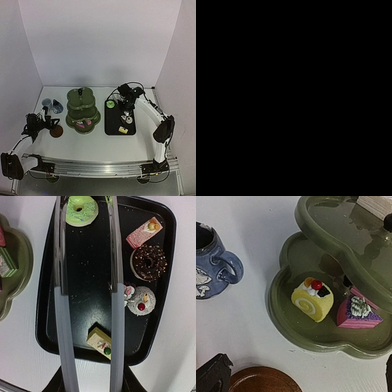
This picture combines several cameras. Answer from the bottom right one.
Taken left-right from the claw, the blue pot @ [196, 265] is located 0.142 m left.
The gap from the gripper tips to the yellow roll @ [312, 299] is around 0.164 m.
The arm's lateral step to align the jaws with the pink-purple slice @ [358, 313] is 0.074 m right.
